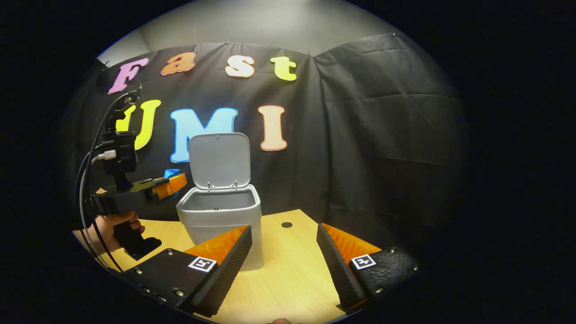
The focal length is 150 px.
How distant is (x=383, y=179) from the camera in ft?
2.21

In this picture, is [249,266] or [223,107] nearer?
[249,266]

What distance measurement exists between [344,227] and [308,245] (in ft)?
1.70

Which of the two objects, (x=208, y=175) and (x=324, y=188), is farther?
(x=324, y=188)

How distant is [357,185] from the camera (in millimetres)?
787

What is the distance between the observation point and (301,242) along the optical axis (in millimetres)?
488

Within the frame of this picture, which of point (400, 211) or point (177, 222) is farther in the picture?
point (400, 211)

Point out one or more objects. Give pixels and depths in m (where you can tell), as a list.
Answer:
- wooden table (288, 278)
- paper (171, 172)
- grey desktop bin (220, 215): 0.252 m

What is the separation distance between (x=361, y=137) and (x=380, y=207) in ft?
1.61

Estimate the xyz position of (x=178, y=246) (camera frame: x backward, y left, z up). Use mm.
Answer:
(-346, 408, -356)

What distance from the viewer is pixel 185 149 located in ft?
1.85

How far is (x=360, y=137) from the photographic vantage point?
2.473 feet

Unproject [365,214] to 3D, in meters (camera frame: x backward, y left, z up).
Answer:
(-0.752, -0.510, -0.349)

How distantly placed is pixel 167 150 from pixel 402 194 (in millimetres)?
1258

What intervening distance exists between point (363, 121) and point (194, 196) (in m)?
0.92

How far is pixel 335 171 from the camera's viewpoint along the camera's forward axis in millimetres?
891

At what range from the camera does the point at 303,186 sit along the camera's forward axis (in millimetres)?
884

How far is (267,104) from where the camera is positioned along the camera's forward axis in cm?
75.4
